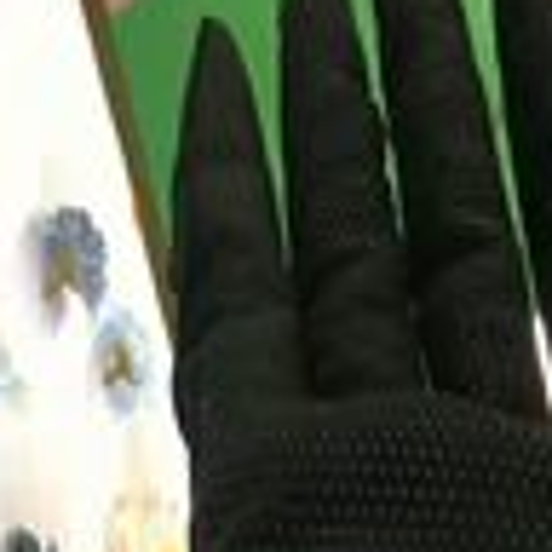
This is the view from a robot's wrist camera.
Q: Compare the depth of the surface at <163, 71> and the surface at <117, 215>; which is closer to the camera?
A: The surface at <117, 215>
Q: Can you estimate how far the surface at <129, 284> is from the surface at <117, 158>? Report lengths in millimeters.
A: 51mm
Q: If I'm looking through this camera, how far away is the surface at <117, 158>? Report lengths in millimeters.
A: 438mm
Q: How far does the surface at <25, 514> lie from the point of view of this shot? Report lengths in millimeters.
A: 285mm
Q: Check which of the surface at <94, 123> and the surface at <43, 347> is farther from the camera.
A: The surface at <94, 123>
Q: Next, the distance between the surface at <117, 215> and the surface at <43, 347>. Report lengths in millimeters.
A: 109mm
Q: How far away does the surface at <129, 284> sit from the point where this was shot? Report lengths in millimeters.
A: 417mm
